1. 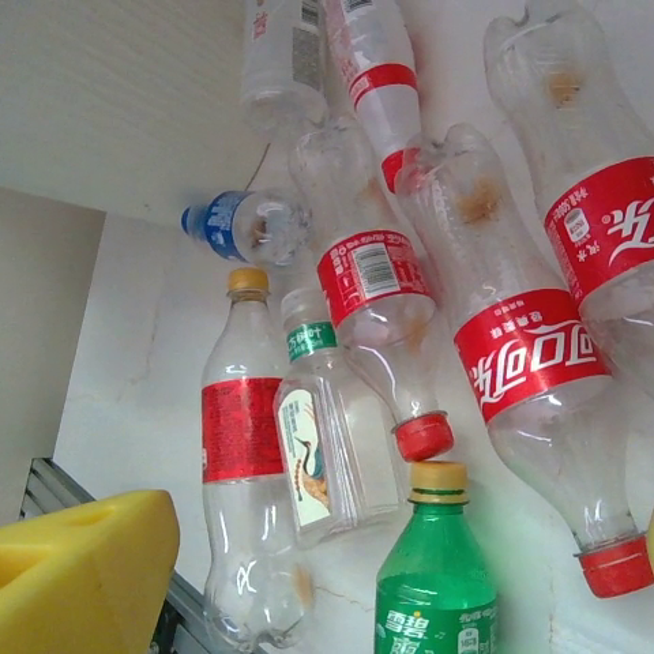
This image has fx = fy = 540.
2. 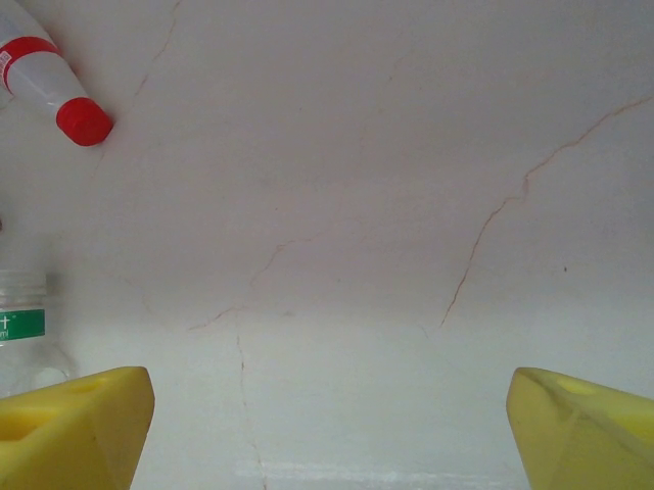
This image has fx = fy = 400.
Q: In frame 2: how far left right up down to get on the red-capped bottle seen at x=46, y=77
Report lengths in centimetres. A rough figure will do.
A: 20 cm left / 5 cm up
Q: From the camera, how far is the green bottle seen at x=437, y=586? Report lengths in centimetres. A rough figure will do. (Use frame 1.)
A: 25 cm
